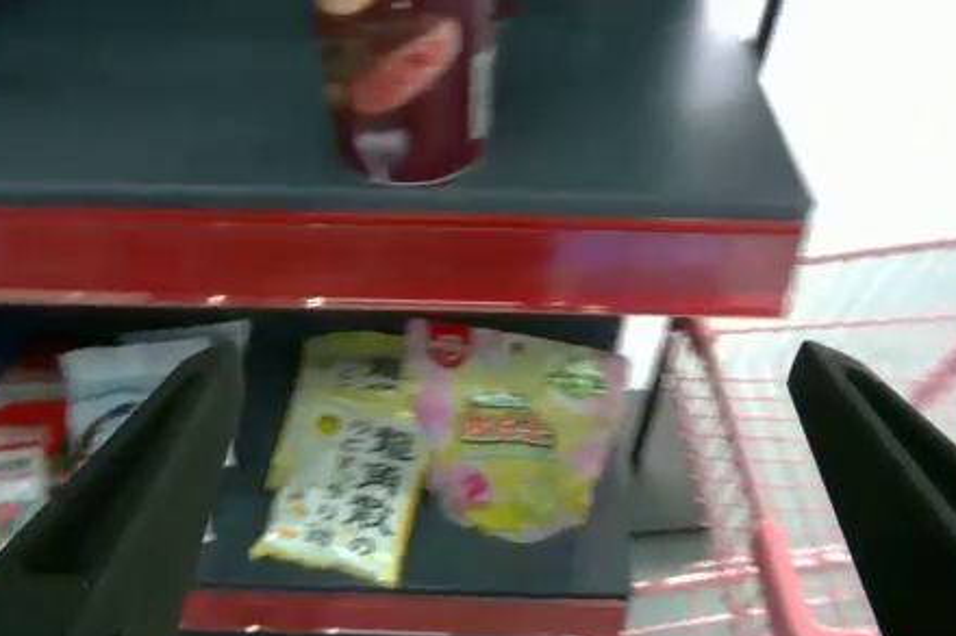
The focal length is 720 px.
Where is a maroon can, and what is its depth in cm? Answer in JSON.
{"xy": [405, 46], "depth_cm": 24.1}
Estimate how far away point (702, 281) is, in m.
0.291
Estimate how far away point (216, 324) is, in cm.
76.8
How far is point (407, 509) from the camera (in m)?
0.651
